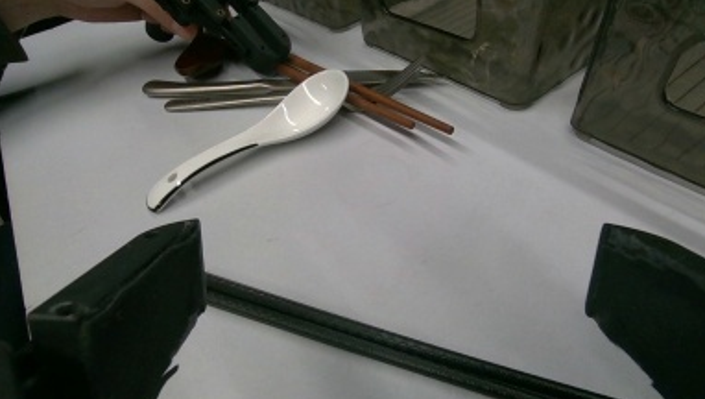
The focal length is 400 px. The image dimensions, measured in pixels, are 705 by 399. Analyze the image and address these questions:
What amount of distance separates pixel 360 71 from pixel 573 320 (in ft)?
0.66

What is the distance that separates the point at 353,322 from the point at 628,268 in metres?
0.10

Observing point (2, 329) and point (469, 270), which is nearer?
point (469, 270)

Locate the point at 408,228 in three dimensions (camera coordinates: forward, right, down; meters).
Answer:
(0.184, 0.026, 0.013)

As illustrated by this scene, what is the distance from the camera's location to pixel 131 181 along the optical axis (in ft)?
0.80

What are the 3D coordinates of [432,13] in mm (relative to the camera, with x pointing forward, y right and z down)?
(259, 52, -120)

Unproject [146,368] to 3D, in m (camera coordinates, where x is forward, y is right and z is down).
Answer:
(0.066, -0.034, 0.028)

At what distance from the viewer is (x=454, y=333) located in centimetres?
14.7

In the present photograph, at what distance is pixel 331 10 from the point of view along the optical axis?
328mm

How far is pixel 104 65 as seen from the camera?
0.37 m

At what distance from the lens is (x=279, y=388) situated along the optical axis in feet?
0.47

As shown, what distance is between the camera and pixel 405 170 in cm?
21.1

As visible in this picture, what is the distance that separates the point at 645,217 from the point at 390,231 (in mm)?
107

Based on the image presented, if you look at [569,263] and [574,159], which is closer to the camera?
[569,263]

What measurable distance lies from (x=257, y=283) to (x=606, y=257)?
0.449 feet

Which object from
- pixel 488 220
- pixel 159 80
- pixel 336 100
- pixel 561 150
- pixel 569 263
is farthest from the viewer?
pixel 159 80

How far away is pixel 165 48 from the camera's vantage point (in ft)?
1.23

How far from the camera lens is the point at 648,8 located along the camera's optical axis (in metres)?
0.15

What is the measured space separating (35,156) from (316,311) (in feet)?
0.83

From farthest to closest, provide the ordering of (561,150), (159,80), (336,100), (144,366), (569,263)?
(159,80), (336,100), (561,150), (569,263), (144,366)

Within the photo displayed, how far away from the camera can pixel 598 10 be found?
0.22 metres

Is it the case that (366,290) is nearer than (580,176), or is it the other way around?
(366,290)

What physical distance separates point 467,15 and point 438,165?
0.10m
